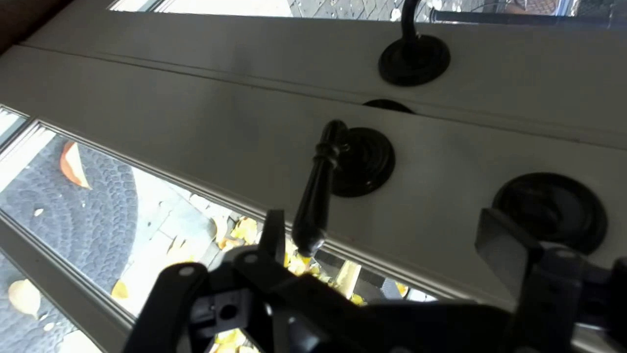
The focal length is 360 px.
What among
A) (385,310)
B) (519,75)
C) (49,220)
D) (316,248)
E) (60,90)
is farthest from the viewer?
(49,220)

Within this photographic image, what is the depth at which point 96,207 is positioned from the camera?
1.075 metres

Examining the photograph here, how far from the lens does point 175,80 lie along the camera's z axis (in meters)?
0.463

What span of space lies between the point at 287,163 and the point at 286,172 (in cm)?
1.1

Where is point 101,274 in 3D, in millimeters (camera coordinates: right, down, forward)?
(-688, 305, 1151)

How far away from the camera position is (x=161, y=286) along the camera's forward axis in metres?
0.100

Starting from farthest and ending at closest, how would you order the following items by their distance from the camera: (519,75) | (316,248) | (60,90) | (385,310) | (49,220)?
(49,220)
(60,90)
(519,75)
(316,248)
(385,310)

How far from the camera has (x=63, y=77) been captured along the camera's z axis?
0.584 metres

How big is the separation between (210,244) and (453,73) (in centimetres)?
136.1

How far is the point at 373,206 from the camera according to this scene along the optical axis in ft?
0.896

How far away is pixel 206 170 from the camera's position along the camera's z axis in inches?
13.81

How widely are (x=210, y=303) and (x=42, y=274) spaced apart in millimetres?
329

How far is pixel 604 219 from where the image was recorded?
21.5cm

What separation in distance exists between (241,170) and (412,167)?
0.509 ft

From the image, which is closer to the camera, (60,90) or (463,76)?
(463,76)

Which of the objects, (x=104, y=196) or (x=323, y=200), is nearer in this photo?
(x=323, y=200)

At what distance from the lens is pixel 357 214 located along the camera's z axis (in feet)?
0.898

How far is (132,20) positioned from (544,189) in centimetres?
68.3

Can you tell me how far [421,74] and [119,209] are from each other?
42.94 inches

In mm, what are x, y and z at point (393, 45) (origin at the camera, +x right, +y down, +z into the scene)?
(78, -134, 361)

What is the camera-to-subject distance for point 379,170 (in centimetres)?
28.0

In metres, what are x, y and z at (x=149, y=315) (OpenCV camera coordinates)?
(-0.042, 0.034, 0.090)
